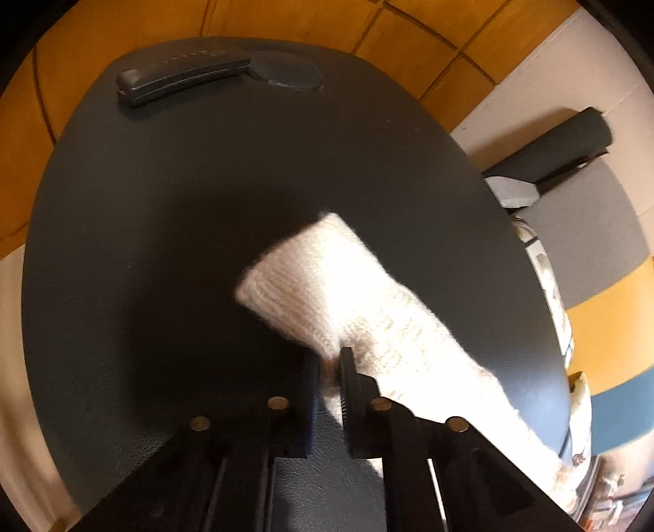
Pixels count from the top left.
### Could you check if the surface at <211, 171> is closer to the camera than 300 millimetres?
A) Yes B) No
A

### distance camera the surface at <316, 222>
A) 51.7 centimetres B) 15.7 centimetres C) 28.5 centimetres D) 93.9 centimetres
B

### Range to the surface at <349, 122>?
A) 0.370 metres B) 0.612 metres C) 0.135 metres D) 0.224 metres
D

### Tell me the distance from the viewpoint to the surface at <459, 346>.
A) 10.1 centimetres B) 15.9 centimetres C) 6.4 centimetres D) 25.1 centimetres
B

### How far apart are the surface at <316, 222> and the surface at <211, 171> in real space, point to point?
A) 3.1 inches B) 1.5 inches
A

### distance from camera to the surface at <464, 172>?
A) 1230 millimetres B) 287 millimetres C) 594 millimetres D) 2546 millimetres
B

